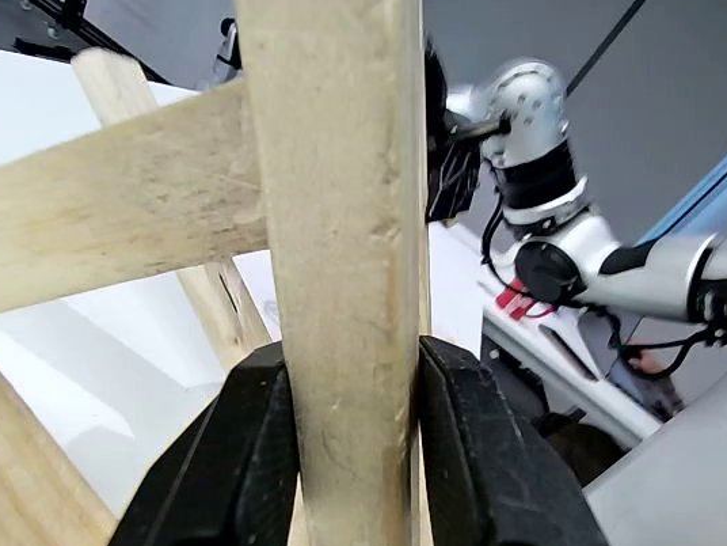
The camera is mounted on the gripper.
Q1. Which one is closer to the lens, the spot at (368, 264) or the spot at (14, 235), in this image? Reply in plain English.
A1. Comparing the spot at (368, 264) with the spot at (14, 235), the nearer to the camera is the spot at (368, 264).

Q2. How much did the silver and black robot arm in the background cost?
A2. Can't tell from a photo

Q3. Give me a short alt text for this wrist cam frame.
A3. Black gripper holding a wooden bar, robot arm behind

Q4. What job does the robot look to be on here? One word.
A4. Assembly

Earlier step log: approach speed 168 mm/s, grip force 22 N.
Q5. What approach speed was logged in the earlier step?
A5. 168 mm/s

